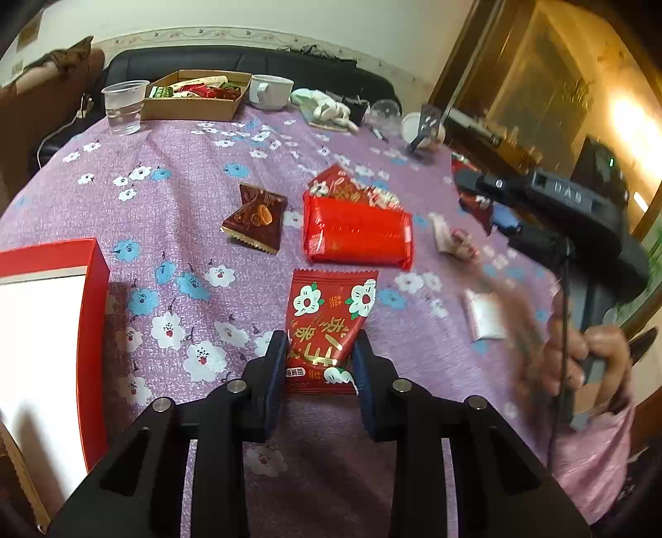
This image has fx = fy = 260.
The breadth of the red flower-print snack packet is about 3.5 centimeters.
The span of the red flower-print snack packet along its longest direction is 5.8 centimeters.
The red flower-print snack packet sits 11.3 centimeters from the camera.
